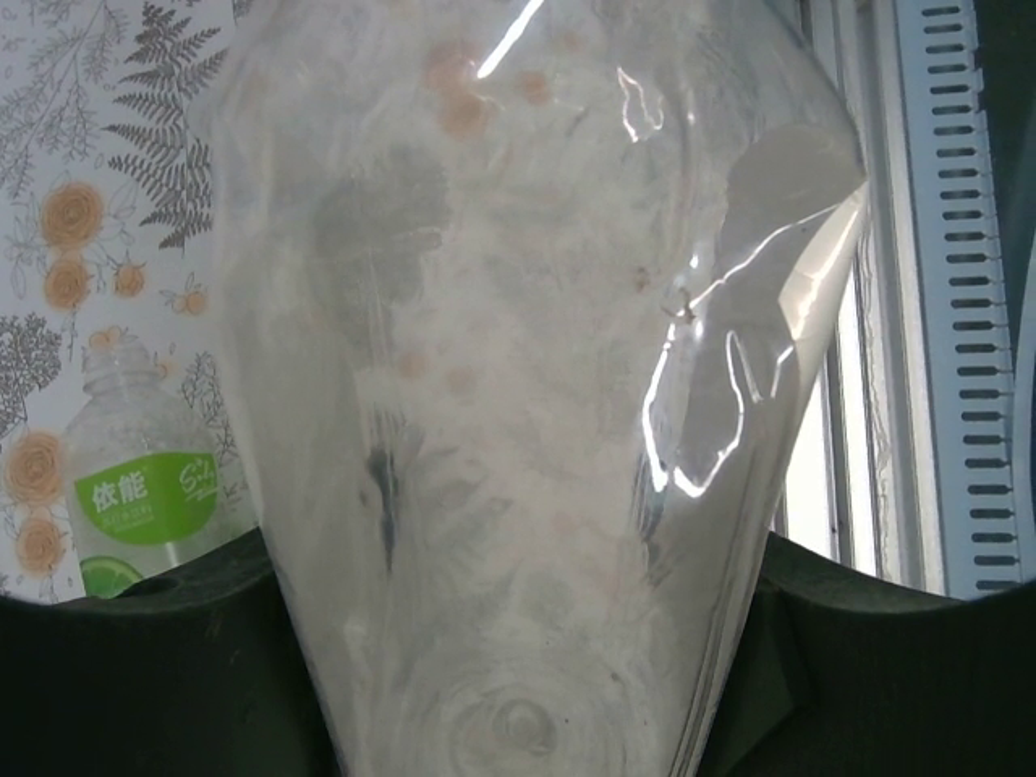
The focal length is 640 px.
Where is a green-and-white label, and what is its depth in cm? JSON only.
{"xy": [152, 501], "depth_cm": 28.1}
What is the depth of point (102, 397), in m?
0.350
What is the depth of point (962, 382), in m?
0.302
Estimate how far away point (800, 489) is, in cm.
30.4
